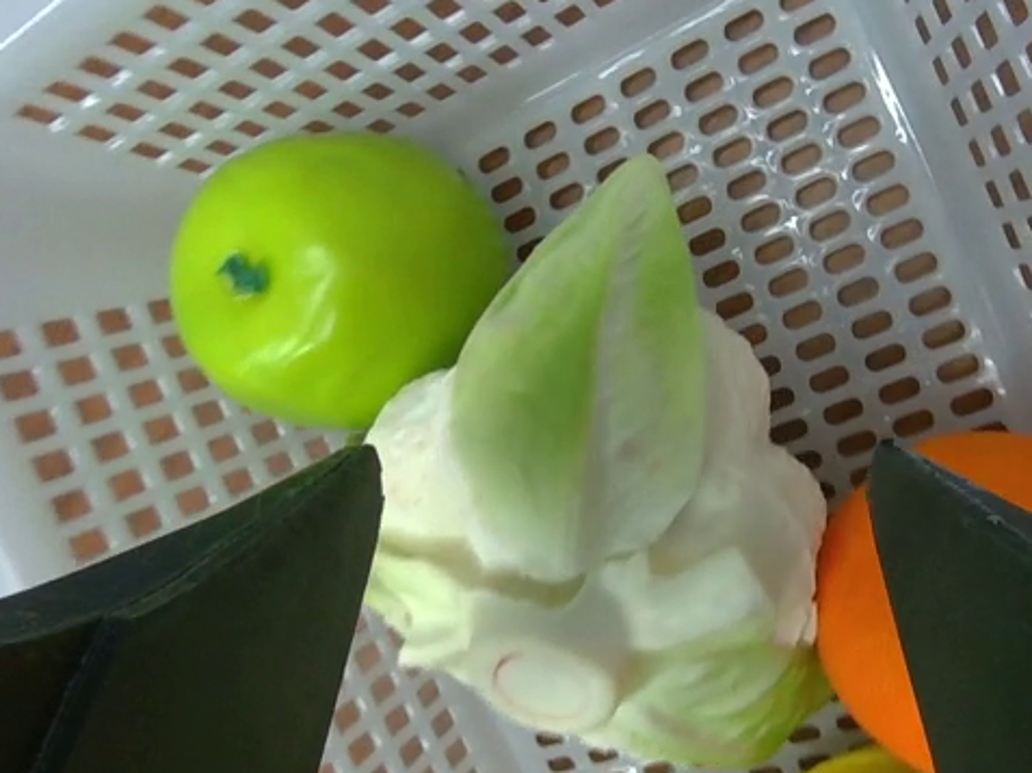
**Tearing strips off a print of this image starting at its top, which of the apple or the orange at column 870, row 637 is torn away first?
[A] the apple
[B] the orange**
A

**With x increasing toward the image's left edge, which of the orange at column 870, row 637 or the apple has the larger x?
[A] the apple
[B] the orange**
A

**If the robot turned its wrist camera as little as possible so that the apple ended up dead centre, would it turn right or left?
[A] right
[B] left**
B

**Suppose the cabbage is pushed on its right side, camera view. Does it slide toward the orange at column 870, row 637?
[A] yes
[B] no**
B

